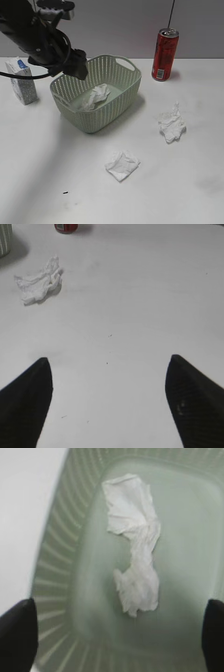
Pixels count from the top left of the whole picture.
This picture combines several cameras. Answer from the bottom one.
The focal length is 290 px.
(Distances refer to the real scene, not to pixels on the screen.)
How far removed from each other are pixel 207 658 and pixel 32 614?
7.0 cm

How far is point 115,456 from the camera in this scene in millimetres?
254

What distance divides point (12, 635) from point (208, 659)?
73 mm

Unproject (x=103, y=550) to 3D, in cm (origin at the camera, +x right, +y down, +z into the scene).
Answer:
(-0.7, -0.9, 26.0)

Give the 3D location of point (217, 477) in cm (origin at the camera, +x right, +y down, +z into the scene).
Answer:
(9.7, -7.6, 26.7)

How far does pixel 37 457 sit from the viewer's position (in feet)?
0.888

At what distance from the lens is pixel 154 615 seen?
25.2 cm

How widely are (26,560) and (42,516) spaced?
0.042 m

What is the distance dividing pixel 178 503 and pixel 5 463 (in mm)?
164

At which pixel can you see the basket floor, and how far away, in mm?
(190,558), 262 mm

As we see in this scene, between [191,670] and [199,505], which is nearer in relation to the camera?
[191,670]

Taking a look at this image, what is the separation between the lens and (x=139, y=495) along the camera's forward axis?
10.27 inches

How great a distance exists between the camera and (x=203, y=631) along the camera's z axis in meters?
0.120

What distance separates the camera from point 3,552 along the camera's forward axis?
0.837 ft

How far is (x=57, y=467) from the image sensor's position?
271mm

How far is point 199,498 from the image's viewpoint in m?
0.270
